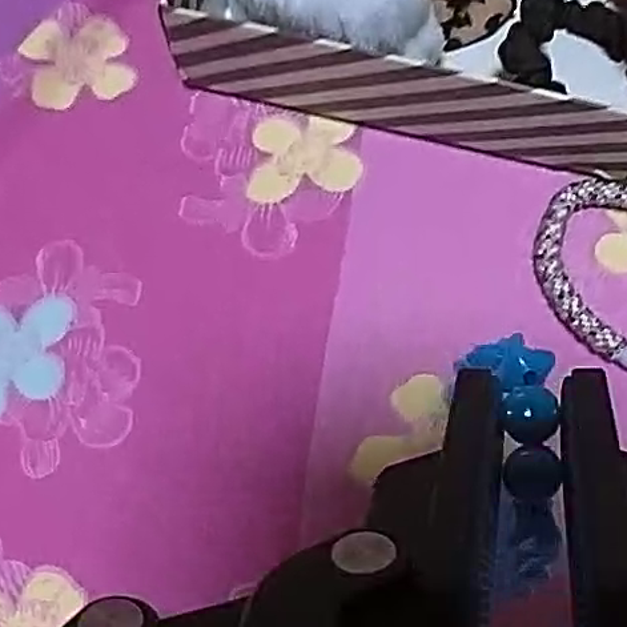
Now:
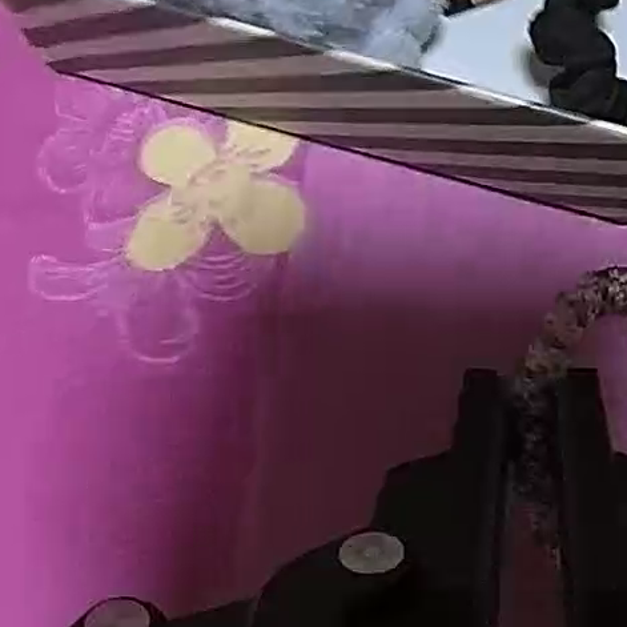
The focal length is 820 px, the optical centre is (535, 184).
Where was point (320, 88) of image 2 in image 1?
[376, 82]
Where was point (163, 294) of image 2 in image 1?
[271, 217]
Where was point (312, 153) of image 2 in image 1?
[364, 134]
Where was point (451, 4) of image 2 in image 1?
[448, 43]
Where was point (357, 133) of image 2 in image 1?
[395, 115]
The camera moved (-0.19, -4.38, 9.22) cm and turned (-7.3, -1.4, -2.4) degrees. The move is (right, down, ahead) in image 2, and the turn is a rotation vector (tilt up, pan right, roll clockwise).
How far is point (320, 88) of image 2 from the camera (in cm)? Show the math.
Same point in image 1: (376, 82)
Lens distortion: too large to triangulate
Depth by eye ~ 13.3 cm
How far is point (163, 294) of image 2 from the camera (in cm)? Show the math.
Same point in image 1: (271, 217)
Lens distortion: too large to triangulate
Depth by eye ~ 14.0 cm
